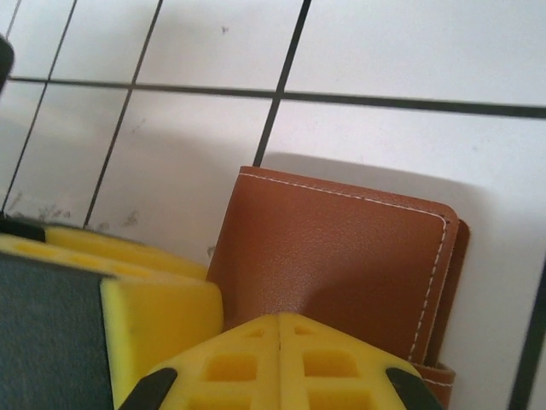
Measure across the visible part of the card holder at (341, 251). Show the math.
True size ≈ 7.5 cm
Edges: (219, 238), (451, 306)
Size in the image = sqrt((451 - 219)^2 + (306 - 238)^2) = 242 px
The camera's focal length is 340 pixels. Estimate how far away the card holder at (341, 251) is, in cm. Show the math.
Distance = focal length * true size / size in the image = 340 * 7.5 / 242 = 10.5 cm
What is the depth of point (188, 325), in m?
0.092
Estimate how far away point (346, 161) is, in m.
0.119
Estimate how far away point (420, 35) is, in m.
0.115
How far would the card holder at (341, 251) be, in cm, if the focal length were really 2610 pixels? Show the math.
Distance = focal length * true size / size in the image = 2610 * 7.5 / 242 = 80.9 cm
